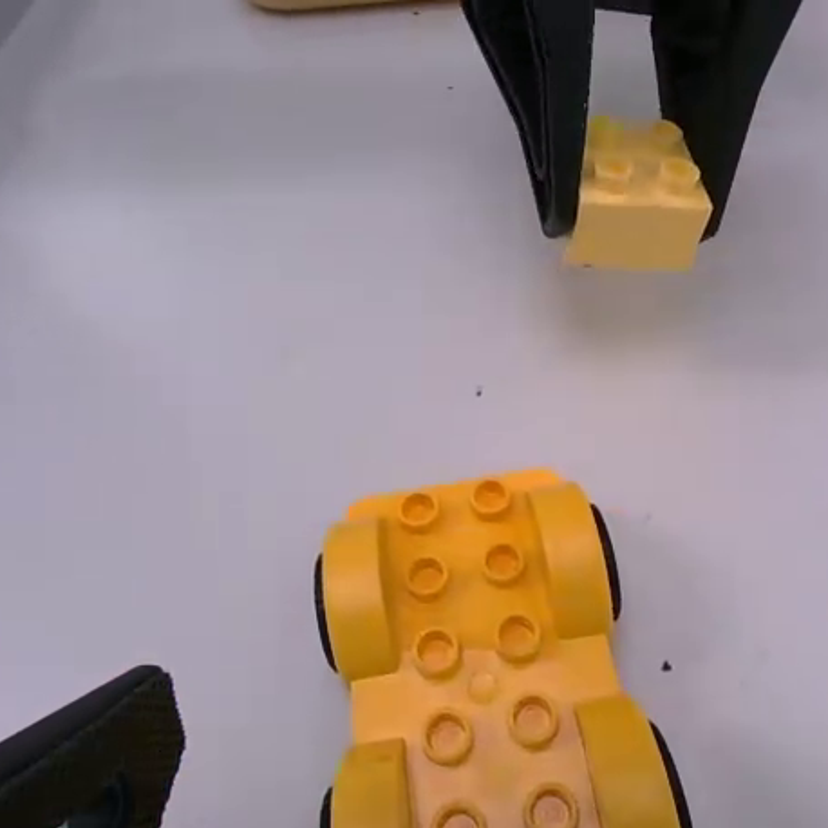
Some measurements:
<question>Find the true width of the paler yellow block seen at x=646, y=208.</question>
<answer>0.031 meters or so.</answer>
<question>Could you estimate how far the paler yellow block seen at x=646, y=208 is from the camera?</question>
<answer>Estimated at 0.162 meters.</answer>
